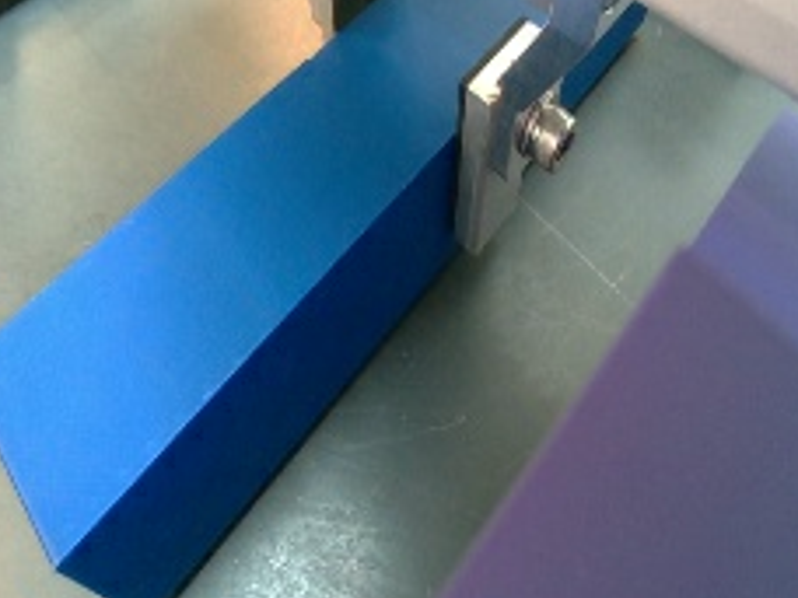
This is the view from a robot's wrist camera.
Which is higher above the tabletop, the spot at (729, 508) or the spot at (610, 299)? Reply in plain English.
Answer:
The spot at (729, 508) is higher.
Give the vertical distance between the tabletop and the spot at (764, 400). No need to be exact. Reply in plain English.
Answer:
Its height is 10cm.
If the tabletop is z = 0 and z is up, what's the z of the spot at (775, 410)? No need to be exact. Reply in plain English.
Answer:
It's 10cm up.
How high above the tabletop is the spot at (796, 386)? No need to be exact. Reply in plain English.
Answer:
It's 10cm up.
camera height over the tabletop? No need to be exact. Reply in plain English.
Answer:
It's 13cm up.
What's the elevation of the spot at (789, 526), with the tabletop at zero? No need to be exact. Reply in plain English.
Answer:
Its height is 10cm.
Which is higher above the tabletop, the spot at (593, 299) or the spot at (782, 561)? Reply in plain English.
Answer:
It's the spot at (782, 561).
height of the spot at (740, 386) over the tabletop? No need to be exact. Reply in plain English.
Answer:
It's 10cm up.
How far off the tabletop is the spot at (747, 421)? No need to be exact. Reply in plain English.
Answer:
It's 10cm up.
